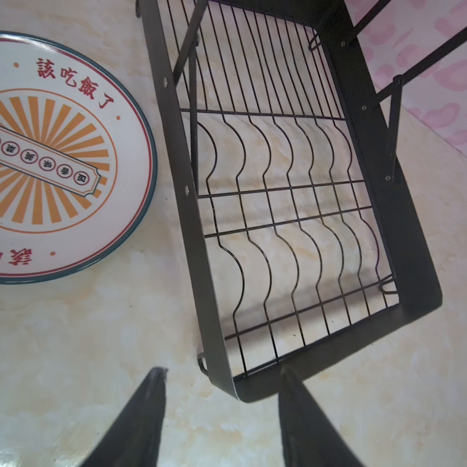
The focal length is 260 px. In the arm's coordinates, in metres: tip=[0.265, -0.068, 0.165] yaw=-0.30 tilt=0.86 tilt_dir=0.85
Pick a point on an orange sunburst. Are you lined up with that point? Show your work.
Orange sunburst: at (0, 169)
Where the gripper would land, going straight down: (147, 343)
Gap right in the image ≈ -0.128 m
Gap up in the image ≈ 0.130 m
Image right, in the arm's axes = (cos(yaw), sin(yaw)) = (cos(-0.30), sin(-0.30)) = (0.955, -0.296)
Image up, in the arm's axes = (-sin(yaw), cos(yaw)) = (0.296, 0.955)
Move = gap right × image right + gap up × image up = -0.128 × (0.955, -0.296) + 0.130 × (0.296, 0.955) = (-0.084, 0.162) m
Goal = tip + move = (0.265, -0.068) + (-0.084, 0.162) = (0.181, 0.094) m
Distance to move = √((-0.084)² + 0.162²) = 0.182 m
Lined up (within 0.02 m)? 0.182 ≥ 0.02, so no
